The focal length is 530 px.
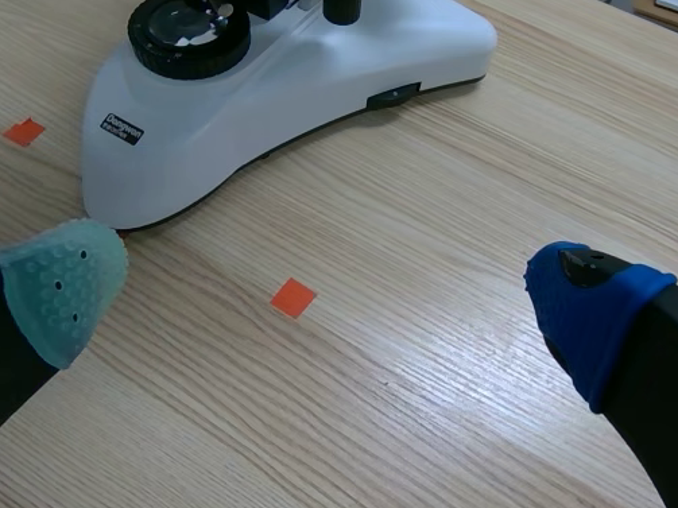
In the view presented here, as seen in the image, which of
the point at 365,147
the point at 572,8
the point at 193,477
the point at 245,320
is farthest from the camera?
the point at 572,8

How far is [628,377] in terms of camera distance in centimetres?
8.7

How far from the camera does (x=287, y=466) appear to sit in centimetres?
26.0

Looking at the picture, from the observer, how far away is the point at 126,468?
0.257 metres

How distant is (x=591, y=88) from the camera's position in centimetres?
40.5

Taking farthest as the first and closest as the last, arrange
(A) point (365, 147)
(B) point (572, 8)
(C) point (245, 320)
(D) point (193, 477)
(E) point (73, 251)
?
(B) point (572, 8), (A) point (365, 147), (C) point (245, 320), (D) point (193, 477), (E) point (73, 251)

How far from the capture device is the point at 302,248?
0.321 m

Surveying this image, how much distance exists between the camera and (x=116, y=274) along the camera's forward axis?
0.376 ft

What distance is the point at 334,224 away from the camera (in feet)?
1.083

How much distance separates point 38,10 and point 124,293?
0.262 m

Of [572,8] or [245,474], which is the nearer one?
[245,474]

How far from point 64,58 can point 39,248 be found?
13.94 inches

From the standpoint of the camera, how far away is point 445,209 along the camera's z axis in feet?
1.116

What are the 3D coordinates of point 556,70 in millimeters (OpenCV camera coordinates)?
(175, -148, 413)

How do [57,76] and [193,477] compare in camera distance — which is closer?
[193,477]

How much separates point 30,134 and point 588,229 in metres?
0.372

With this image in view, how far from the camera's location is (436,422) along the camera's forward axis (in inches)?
10.80

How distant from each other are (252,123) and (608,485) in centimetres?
27.3

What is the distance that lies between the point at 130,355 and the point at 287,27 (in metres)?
0.204

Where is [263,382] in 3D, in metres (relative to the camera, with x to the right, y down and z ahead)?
(-0.039, 0.067, 0.280)

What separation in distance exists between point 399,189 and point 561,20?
0.799 feet

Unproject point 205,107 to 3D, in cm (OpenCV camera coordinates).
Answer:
(-7.1, -7.8, 28.3)

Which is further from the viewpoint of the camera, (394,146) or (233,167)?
(394,146)
